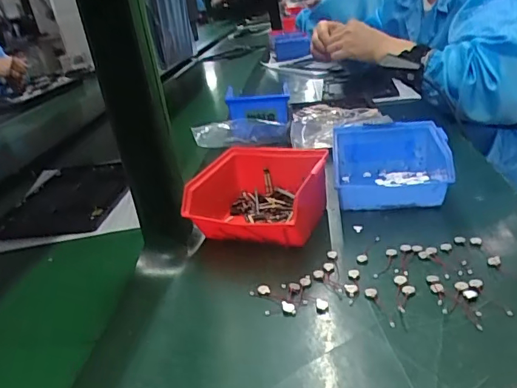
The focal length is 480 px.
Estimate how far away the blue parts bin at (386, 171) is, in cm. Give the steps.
Edges: (333, 165), (454, 165)
Real span ≈ 13.9 cm
Apparent span = 454 - 333 = 121 px
Distance = focal length * real span / apparent span = 480 * 13.9 / 121 = 55.1 cm
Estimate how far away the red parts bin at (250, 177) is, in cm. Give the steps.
Edges: (182, 196), (326, 196)
Real span ≈ 15.5 cm
Apparent span = 326 - 182 = 144 px
Distance = focal length * real span / apparent span = 480 * 15.5 / 144 = 51.7 cm
